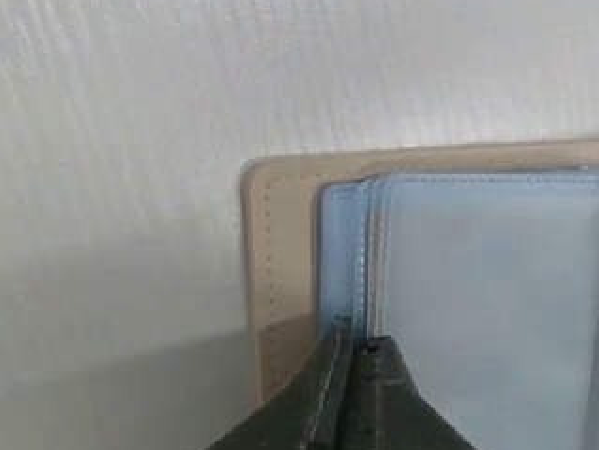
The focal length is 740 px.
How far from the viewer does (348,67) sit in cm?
14.4

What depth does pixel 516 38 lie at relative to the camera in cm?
15.4

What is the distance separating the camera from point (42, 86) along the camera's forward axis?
0.424 feet

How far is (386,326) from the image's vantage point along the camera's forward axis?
0.507 feet

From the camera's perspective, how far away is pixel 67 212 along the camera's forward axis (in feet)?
0.44

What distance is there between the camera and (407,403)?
10.1cm

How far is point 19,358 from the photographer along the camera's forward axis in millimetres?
137

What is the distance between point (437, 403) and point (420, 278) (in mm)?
56

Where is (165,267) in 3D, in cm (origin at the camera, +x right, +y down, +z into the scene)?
(-2.5, 0.8, 14.2)

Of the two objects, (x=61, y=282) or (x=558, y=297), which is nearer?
(x=61, y=282)

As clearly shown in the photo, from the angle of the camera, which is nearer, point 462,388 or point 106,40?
point 106,40

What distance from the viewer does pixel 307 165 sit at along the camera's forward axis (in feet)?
0.48

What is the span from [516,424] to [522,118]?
73mm

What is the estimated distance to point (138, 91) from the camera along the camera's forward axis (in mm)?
134

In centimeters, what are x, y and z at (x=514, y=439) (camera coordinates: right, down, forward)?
(5.2, 5.2, 17.3)

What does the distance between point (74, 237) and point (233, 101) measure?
0.04 meters

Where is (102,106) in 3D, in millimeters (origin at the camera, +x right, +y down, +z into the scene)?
(-33, -20, 133)

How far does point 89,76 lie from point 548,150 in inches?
3.80

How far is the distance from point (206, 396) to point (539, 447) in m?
0.09
